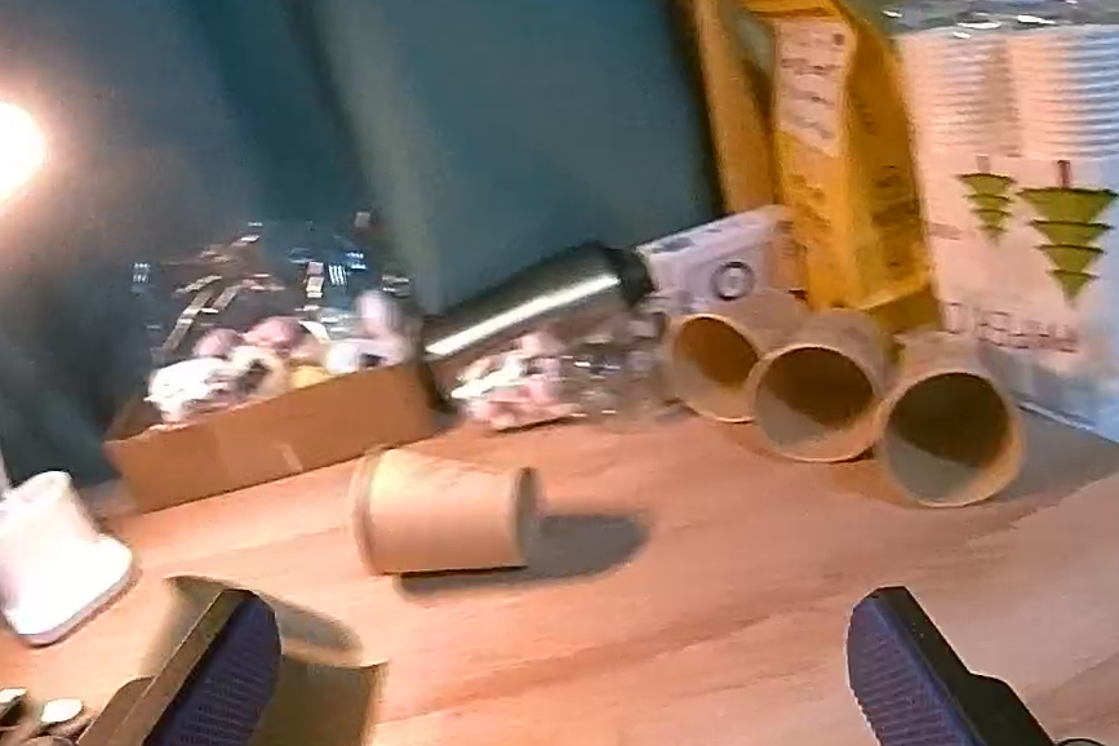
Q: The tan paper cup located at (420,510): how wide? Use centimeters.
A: 6.0 cm
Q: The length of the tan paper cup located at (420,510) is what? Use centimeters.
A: 9.8 cm
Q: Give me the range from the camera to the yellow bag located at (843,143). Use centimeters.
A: 43.5 cm
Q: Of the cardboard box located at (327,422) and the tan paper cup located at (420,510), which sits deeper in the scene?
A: the cardboard box
